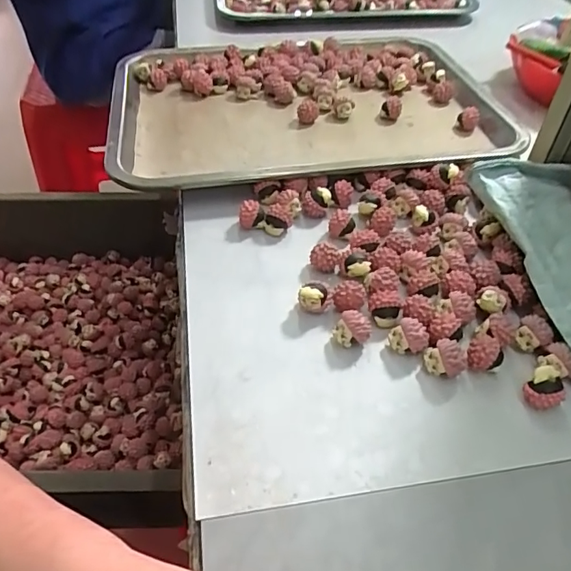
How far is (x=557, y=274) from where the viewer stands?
0.294 metres

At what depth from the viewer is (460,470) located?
0.792 ft

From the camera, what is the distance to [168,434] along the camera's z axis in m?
0.516

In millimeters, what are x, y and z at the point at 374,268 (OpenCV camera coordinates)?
(58, -11, 322)

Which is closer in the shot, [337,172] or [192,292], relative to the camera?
[192,292]

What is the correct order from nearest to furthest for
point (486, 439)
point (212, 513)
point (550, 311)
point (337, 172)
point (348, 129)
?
point (212, 513)
point (486, 439)
point (550, 311)
point (337, 172)
point (348, 129)

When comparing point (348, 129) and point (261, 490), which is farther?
point (348, 129)

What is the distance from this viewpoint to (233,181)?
380 millimetres

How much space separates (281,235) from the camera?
0.359 m

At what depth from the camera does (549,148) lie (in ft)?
1.213

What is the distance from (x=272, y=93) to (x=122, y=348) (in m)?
0.349

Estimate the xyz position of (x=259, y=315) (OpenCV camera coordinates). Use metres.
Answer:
(-0.016, 0.019, 0.308)

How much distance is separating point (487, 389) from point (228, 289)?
16.7 cm

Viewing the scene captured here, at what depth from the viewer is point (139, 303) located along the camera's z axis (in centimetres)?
67.6

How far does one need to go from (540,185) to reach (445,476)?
8.75 inches

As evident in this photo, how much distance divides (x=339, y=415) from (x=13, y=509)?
154mm

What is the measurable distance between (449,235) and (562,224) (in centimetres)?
7.3

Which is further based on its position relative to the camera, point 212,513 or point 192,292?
point 192,292

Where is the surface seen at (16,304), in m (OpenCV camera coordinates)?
(-0.362, 0.025, 0.666)

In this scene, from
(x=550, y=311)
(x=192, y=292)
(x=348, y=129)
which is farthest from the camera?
(x=348, y=129)

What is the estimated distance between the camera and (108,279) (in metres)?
0.693

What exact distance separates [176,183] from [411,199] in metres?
0.177

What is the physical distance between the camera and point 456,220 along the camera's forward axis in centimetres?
35.0
